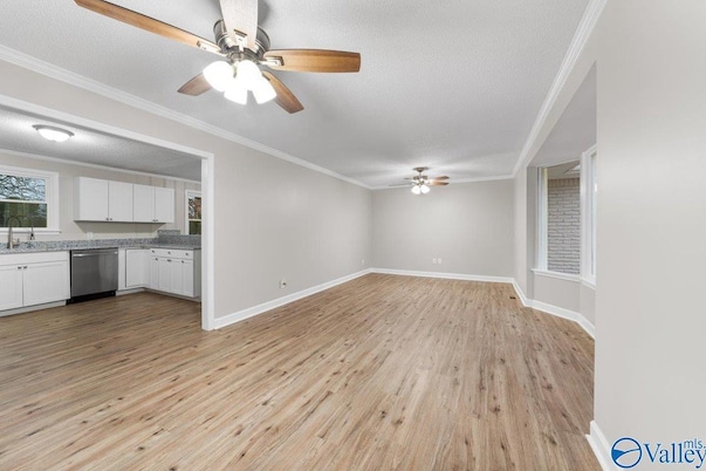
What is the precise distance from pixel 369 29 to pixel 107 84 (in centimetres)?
237

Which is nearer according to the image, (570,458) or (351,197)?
(570,458)

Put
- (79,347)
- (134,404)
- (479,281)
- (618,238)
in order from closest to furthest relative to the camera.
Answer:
1. (618,238)
2. (134,404)
3. (79,347)
4. (479,281)

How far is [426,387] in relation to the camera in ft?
7.01

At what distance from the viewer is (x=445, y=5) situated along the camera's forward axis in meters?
1.45

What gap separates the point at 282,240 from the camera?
14.8ft

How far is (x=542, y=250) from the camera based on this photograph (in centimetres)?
421

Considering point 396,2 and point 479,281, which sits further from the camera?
point 479,281

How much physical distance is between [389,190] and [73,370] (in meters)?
6.63

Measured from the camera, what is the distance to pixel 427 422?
175 cm

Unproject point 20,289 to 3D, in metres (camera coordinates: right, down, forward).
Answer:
(-4.89, 0.80, 3.99)

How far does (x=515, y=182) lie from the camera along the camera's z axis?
5645 mm

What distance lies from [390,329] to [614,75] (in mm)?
3008

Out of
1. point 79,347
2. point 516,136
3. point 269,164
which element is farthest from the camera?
point 269,164

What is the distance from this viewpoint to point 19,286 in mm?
3981

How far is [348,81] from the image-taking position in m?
2.20

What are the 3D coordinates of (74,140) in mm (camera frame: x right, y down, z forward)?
(-3943, -1359, 3782)

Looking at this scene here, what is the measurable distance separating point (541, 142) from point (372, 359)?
3.10m

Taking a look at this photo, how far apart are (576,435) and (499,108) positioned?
2760 mm

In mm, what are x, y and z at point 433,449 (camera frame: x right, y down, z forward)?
(469, 1228, 1537)

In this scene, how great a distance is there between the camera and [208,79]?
1584 mm

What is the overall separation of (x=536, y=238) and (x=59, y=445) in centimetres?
552

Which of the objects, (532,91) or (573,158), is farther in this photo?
(573,158)
